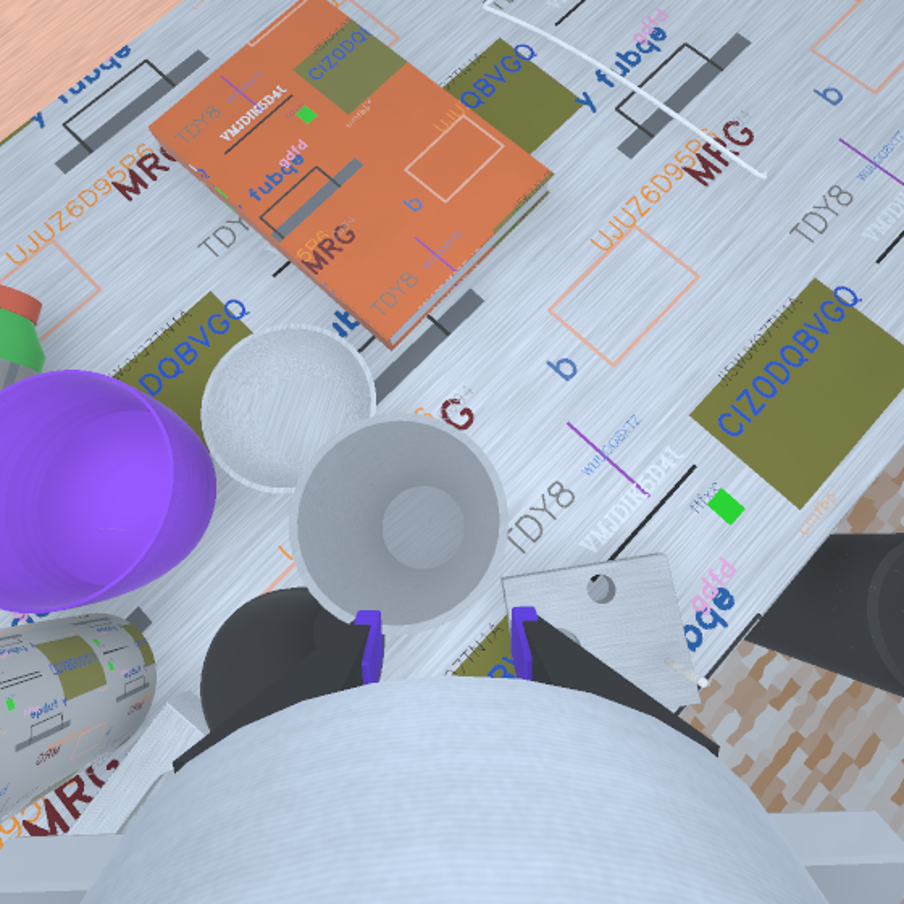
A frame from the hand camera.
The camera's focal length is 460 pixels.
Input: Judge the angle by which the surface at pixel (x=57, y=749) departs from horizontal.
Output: ~89 degrees.
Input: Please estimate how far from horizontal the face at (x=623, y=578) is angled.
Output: ~1 degree.
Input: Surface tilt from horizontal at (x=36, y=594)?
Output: ~86 degrees.
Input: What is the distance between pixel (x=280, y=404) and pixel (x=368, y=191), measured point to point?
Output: ~144 millimetres.
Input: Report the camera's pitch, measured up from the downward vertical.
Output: ~11 degrees.
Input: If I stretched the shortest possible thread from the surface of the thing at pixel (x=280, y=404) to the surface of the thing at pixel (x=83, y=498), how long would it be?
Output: ~6 millimetres.
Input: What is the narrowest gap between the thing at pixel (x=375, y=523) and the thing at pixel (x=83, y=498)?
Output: ~84 millimetres.
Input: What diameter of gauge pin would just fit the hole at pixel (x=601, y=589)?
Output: ~15 millimetres.
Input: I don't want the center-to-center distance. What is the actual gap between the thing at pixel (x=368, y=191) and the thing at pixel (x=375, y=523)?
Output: ~81 millimetres.
